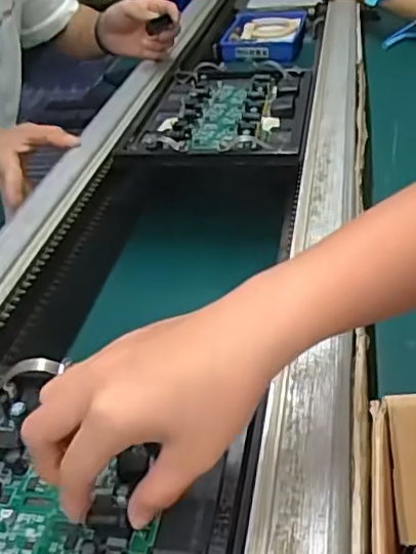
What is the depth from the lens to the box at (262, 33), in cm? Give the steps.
Edges: (221, 37), (304, 37)
Real span across the line of sight ≈ 17.0 cm
Span in pixels = 304 - 221 = 83 px
Focal length ≈ 620 px
Distance from the camera = focal length × real span / span in pixels = 620 × 17.0 / 83 = 127.0 cm
